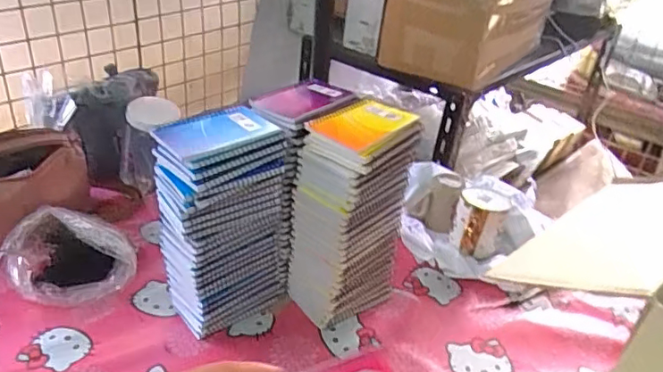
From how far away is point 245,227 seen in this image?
2.242 ft

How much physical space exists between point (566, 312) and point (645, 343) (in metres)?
0.431

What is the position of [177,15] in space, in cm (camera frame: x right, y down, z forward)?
(-32.9, -36.4, 112.7)

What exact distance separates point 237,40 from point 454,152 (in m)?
0.563

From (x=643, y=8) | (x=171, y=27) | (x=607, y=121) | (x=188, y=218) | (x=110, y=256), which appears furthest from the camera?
(x=607, y=121)

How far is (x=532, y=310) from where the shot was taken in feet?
2.700

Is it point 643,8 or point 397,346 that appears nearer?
point 397,346

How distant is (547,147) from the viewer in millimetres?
1487

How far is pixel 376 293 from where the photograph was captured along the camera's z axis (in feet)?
2.630

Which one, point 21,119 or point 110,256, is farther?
point 21,119

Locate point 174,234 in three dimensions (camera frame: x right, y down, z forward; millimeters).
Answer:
(-190, 58, 645)

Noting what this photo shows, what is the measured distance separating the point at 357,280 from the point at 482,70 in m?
0.559

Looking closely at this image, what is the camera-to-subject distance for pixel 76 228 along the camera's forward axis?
75.9 cm

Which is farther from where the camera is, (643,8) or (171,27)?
(643,8)

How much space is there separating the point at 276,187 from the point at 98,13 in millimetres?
589

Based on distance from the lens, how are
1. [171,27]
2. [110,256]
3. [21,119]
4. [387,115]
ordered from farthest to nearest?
[171,27], [21,119], [110,256], [387,115]

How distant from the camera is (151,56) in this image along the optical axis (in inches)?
44.31

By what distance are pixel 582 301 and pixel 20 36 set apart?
100.3cm

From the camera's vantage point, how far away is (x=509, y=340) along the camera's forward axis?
770 millimetres

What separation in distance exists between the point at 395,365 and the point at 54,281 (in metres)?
0.482

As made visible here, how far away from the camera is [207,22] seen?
3.909ft

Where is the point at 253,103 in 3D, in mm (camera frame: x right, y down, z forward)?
(-104, -109, 712)

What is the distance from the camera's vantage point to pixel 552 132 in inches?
61.24
